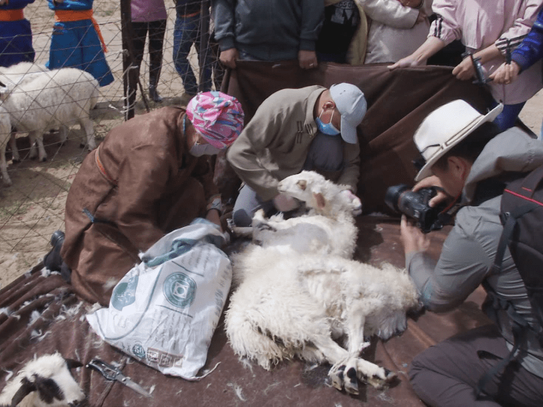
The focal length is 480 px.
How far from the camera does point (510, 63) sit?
3547 mm

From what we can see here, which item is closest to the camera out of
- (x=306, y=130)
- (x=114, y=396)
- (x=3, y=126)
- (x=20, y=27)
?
(x=114, y=396)

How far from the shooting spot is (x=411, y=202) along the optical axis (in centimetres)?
295

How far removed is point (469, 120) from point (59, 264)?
2.83 metres

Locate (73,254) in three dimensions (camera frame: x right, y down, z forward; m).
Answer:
(-1.34, 0.34, 3.17)

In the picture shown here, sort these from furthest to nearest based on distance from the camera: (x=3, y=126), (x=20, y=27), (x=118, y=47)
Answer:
(x=118, y=47), (x=20, y=27), (x=3, y=126)

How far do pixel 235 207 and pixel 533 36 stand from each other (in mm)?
2535

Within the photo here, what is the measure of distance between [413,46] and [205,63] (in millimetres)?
2043

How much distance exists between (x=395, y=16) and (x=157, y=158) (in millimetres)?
2506

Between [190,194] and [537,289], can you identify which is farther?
[190,194]

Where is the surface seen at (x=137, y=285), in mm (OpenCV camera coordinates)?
(-790, 483, 2786)

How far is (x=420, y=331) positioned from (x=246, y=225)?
62.7 inches

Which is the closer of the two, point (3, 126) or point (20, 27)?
point (3, 126)

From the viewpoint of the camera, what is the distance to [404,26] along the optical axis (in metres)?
4.17

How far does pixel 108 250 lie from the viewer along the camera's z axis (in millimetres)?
3053

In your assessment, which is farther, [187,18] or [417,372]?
[187,18]

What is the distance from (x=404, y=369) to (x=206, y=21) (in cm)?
373

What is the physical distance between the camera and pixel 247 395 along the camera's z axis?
2540 millimetres

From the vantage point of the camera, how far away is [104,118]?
6948 millimetres

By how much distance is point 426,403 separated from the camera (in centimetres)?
247

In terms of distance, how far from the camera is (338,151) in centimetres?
386

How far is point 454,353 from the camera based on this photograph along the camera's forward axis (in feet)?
7.97

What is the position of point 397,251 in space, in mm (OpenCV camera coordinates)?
(974, 371, 3758)
